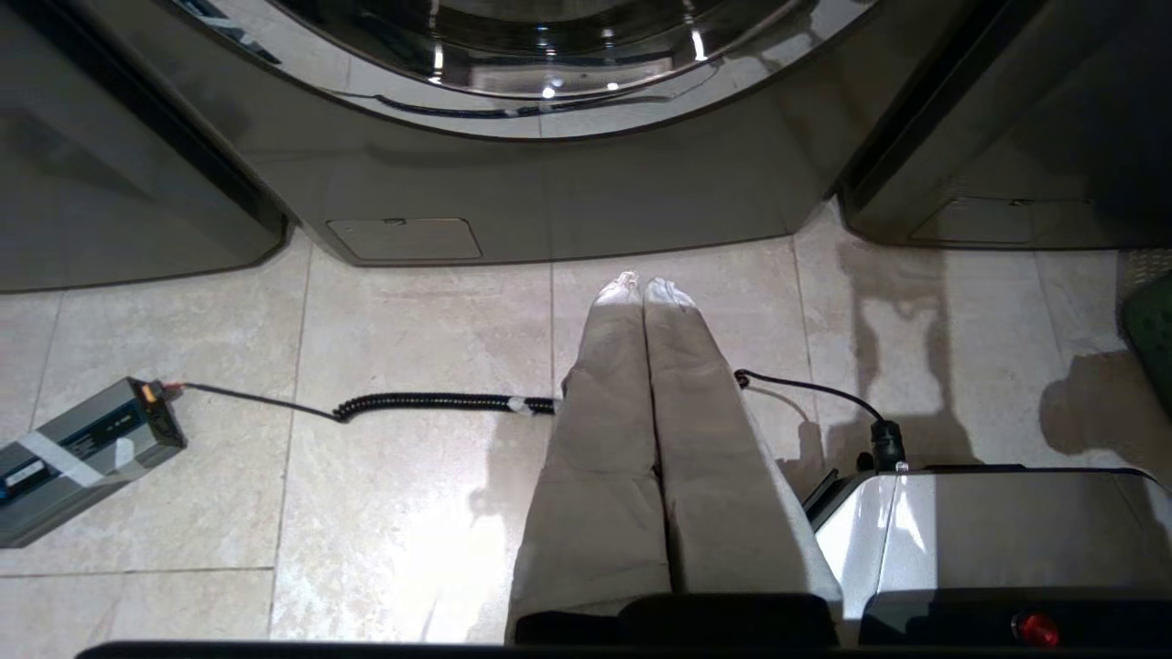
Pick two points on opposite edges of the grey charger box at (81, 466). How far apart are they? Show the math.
Actual span ≈ 10.8 cm
Endpoints: (53, 419), (100, 498)
Apparent span = √((100 - 53)² + (498 - 419)²) = 92 px
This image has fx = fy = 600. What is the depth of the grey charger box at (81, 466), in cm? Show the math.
Distance = focal length · actual span / apparent span = 600 · 10.8 / 92 = 70.4 cm
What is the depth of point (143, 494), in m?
0.727
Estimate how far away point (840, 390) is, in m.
0.754
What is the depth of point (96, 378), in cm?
76.9
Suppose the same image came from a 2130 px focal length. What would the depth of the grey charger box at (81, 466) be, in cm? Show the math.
Distance = focal length · actual span / apparent span = 2130 · 10.8 / 92 = 250.0 cm
